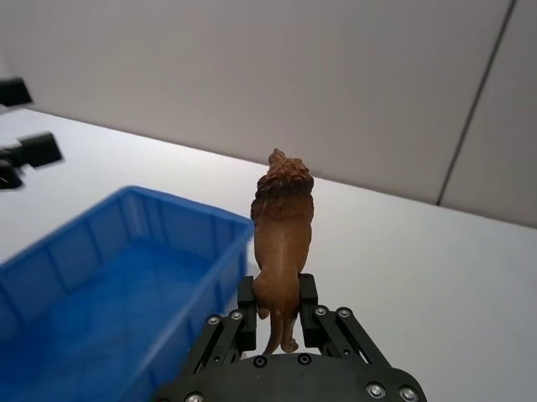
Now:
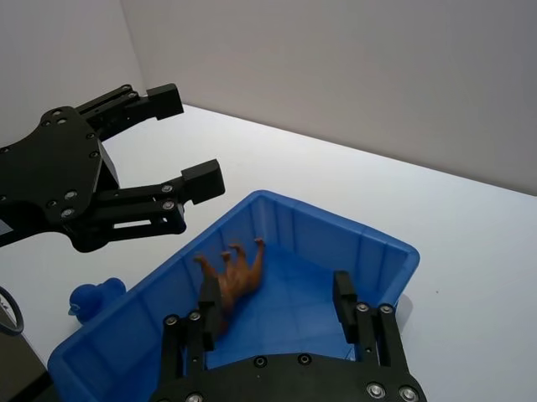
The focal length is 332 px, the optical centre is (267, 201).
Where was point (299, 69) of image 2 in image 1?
[176, 87]
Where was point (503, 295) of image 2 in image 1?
[330, 258]
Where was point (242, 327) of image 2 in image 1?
[110, 306]
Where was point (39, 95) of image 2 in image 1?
out of view
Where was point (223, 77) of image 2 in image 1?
[106, 93]
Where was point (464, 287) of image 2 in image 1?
hidden
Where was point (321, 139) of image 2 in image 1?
[201, 150]
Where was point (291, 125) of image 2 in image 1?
[173, 138]
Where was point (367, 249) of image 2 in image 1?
[219, 227]
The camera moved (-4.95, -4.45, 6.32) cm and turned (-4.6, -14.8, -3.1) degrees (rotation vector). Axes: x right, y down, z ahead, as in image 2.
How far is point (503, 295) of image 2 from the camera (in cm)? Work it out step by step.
In image 1: (330, 258)
Lens distortion: small
With the camera's turn undone = (330, 258) rotated by (4.6, 14.8, 3.1) degrees = (421, 240)
Parallax in x = 421 - 503 = -82 px
Pixels from centre = 421 - 267 = 154 px
Depth = (focal length × move right - pixels from centre × move ahead) / parallax = (332 × (-4.95) - 154 × 6.32) / (-82) = (-1643.4 - 973.28) / (-82) = -2616.68 / (-82) = 31.9 cm
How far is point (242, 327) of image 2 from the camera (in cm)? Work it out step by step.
In image 1: (110, 306)
Lens distortion: small
With the camera's turn undone = (110, 306) rotated by (4.6, 14.8, 3.1) degrees = (203, 264)
Parallax in y = 264 - 327 = -63 px
Pixels from centre = 264 - 201 = 63 px
Depth = (focal length × move down - pixels from centre × move ahead) / parallax = (332 × (-4.45) - 63 × 6.32) / (-63) = (-1477.4 - 398.16) / (-63) = -1875.56 / (-63) = 29.8 cm
